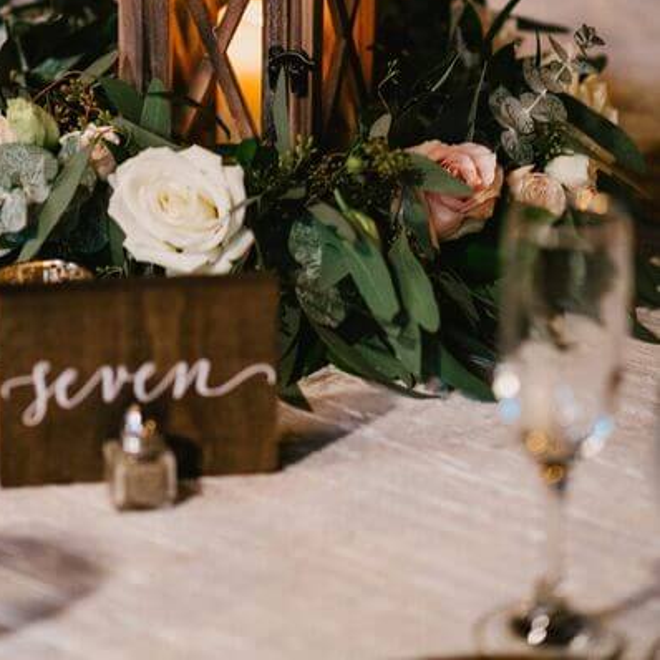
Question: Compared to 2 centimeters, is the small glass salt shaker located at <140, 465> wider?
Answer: Yes.

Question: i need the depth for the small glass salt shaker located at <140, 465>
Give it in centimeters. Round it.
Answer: 142 centimeters.

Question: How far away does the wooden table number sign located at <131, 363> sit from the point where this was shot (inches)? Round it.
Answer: 57 inches.

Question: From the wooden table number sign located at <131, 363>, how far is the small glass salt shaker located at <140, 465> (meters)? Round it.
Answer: 0.06 meters.

